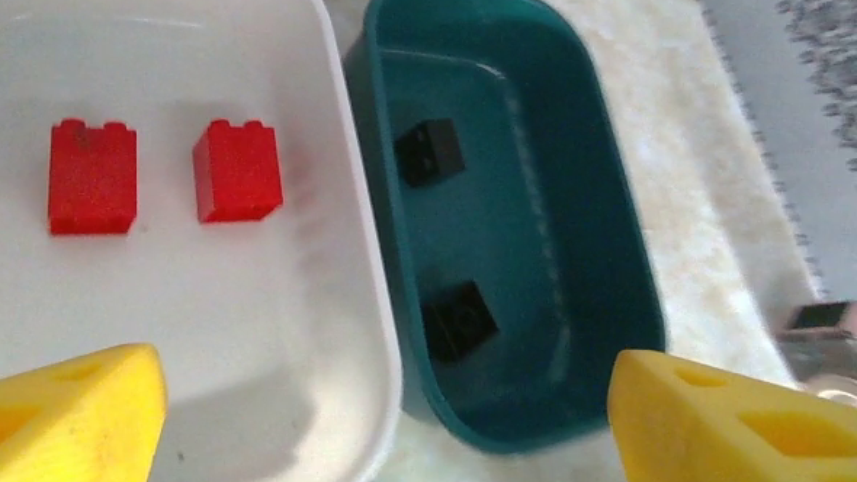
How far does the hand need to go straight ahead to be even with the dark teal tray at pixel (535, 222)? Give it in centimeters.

25.2cm

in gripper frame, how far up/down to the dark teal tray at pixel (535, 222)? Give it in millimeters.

down: 124mm

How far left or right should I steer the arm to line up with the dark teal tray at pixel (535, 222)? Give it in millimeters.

right: 97mm

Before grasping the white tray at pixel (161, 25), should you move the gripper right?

no

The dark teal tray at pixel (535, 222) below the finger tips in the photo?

no

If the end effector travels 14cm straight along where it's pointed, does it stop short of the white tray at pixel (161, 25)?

yes

